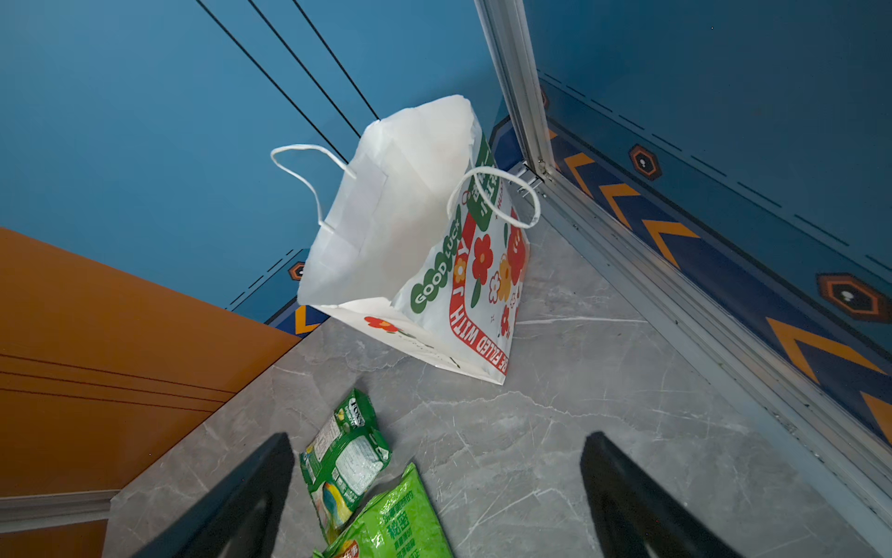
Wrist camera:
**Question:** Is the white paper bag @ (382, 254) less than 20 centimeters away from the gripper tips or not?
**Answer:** No.

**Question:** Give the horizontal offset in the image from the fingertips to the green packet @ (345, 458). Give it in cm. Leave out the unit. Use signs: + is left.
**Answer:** 12.6

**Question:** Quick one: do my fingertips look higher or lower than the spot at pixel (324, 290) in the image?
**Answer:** Lower.

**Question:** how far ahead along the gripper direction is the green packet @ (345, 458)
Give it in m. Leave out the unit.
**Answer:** 0.228

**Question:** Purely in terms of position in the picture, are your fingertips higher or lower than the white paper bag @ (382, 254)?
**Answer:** Lower.

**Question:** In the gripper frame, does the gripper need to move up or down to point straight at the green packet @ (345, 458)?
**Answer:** down

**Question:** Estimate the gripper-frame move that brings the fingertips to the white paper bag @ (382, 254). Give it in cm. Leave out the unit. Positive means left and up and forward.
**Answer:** (6.1, -6.8, 28.6)

